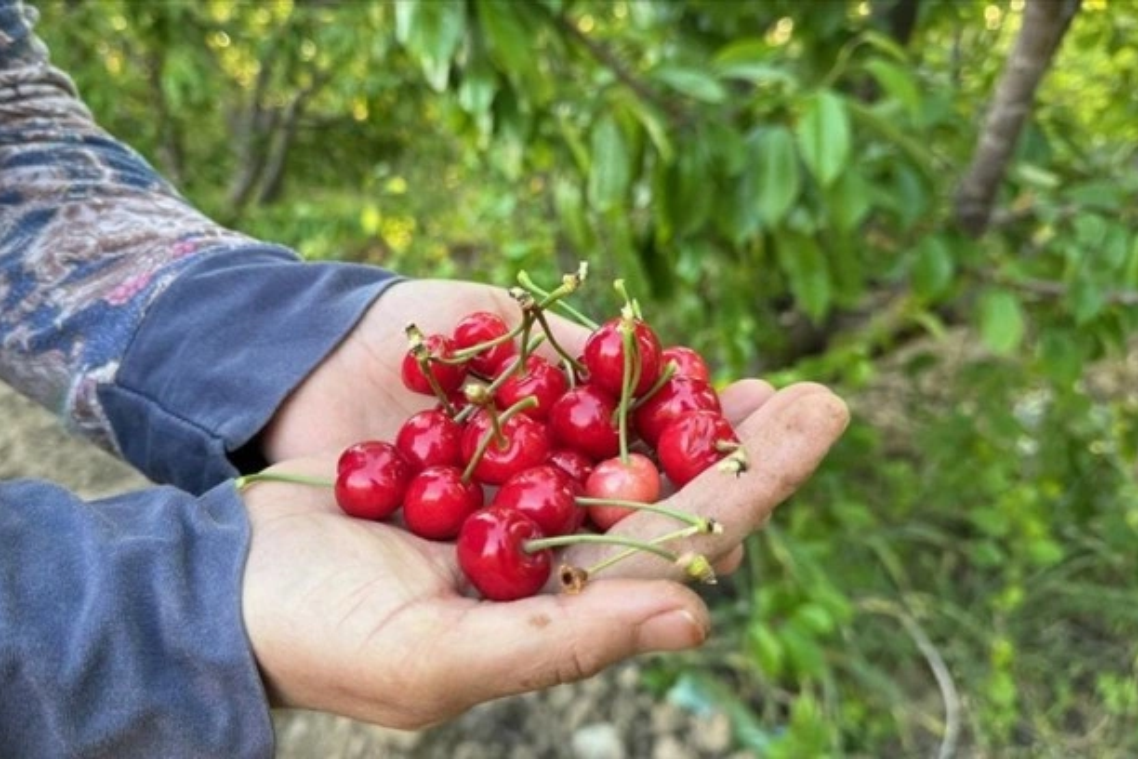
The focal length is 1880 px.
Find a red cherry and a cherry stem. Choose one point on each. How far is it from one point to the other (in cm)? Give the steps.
Red cherry: at (502, 555), depth ≈ 41.4 cm
Cherry stem: at (595, 540), depth ≈ 41.3 cm
Difference across the image ≈ 2.1 cm
Depth difference = 41.4 − 41.3 = 0.1 cm
Total distance = √(difference across the image² + depth difference²) = √(2.1² + 0.1²) = 2.1 cm
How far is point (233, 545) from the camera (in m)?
0.40
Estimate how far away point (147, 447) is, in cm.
49.8
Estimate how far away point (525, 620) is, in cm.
38.0
